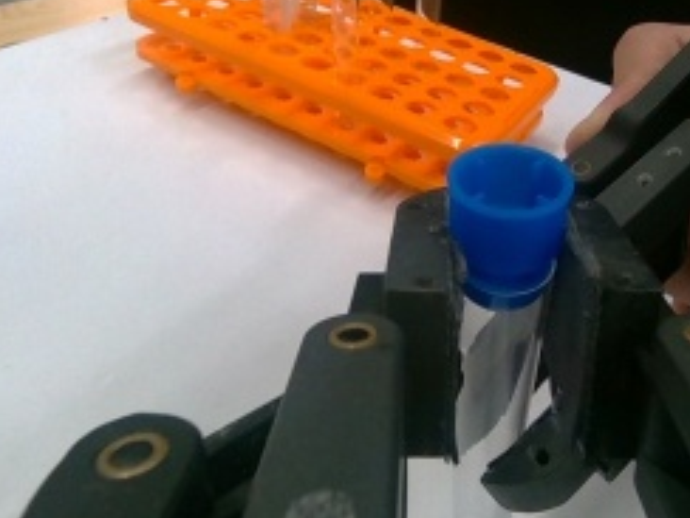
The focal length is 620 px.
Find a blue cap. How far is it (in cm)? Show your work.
Location: (510, 179)
Edges: (510, 145), (510, 307)
Span in the image = 307 - 145 = 162 px
True span ≈ 2.5 cm
Distance = focal length · true span / span in the image = 620 · 2.5 / 162 = 9.6 cm
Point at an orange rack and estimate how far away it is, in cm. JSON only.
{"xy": [434, 94], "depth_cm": 33.7}
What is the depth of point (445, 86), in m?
0.339
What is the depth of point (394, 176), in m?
0.327
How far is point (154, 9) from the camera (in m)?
0.359
